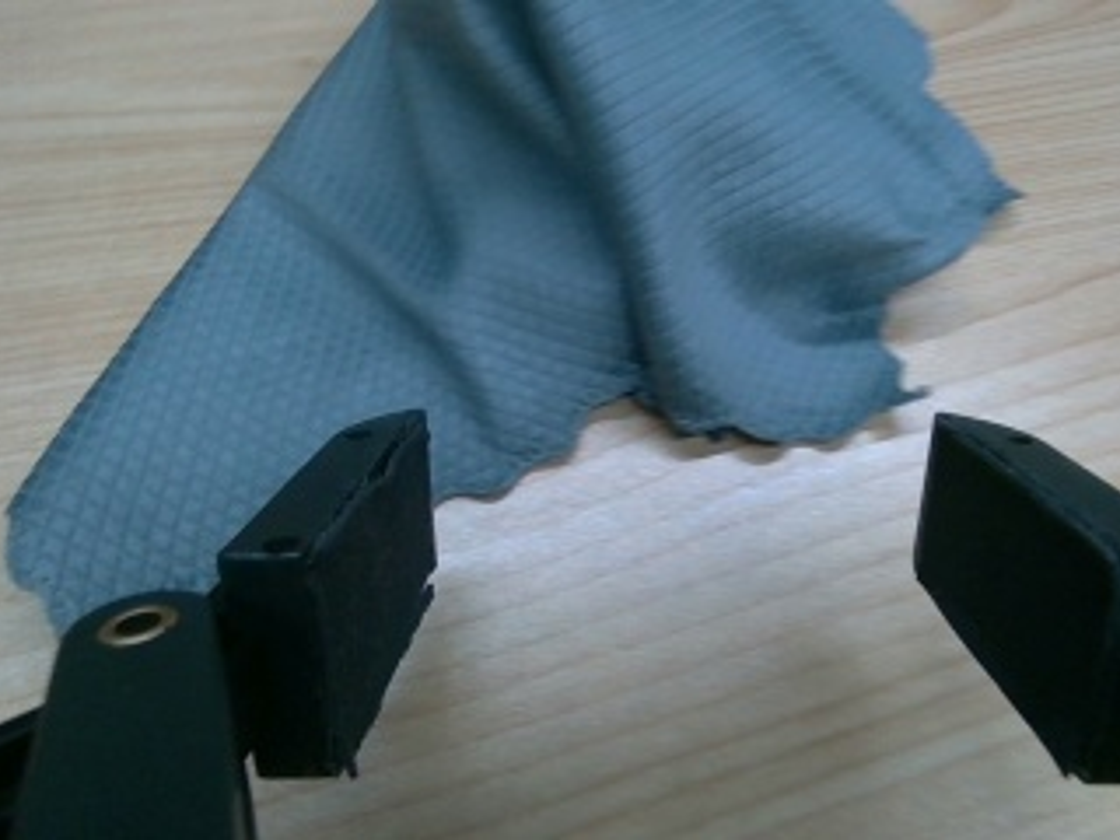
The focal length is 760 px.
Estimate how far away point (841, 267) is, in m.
0.137
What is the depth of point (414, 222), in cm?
13.9
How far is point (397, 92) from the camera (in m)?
0.142
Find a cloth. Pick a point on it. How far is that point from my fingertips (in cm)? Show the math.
Where the fingertips would meet: pixel (671, 464), depth ~ 11.2 cm
Cloth: pixel (561, 225), depth ~ 13.0 cm
Ahead = object depth - fingertip depth = 13.0 - 11.2 = 1.8 cm
Right of the fingertips ~ -1.7 cm
Down from the fingertips ~ -4.0 cm
Total distance = sqrt(ahead**2 + right**2 + down**2) = sqrt(1.8**2 + (-1.7)**2 + (-4.0)**2) = 4.7 cm
